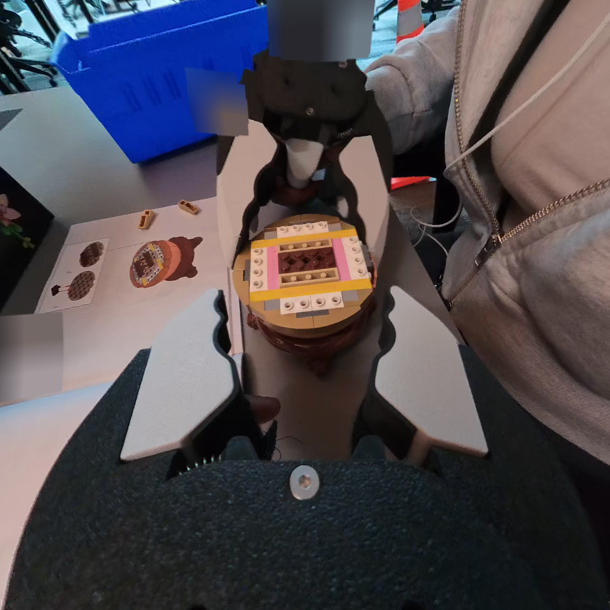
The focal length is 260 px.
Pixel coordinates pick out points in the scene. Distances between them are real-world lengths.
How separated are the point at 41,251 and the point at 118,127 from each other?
0.536 feet

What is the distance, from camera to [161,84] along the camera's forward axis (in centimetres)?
28.3

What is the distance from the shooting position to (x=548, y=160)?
0.462 feet

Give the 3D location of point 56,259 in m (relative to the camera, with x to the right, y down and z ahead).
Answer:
(-0.249, -0.045, 0.256)

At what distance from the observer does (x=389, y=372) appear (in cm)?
7.8

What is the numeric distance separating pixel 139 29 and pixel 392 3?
3875mm

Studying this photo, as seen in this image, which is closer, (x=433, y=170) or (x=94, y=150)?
(x=433, y=170)

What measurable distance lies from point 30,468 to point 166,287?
0.460 ft

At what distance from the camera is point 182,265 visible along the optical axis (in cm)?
23.8

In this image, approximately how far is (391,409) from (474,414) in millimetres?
21

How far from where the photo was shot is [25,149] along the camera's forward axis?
0.40 meters

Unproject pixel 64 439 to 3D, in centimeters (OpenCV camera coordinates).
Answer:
(-14.6, 8.2, 15.5)

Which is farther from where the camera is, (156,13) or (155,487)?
(156,13)

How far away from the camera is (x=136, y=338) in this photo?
0.20 meters

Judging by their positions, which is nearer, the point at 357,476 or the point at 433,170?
the point at 357,476

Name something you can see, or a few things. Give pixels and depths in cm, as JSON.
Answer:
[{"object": "instruction sheet", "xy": [109, 264], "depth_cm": 24.7}, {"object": "round lego model", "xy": [305, 280], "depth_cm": 13.6}]

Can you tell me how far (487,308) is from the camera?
0.645 feet

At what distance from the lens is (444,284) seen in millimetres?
250
